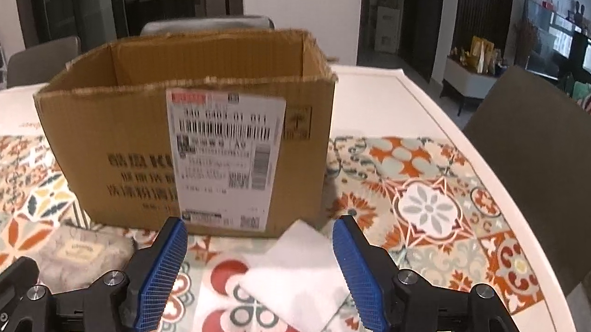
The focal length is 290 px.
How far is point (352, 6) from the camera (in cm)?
123.4
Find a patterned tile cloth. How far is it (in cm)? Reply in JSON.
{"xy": [415, 197], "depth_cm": 27.9}
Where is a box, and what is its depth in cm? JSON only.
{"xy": [106, 111], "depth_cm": 17.4}
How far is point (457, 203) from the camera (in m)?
0.264
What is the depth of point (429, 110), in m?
0.439
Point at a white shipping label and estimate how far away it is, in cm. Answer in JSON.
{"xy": [225, 136], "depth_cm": 18.2}
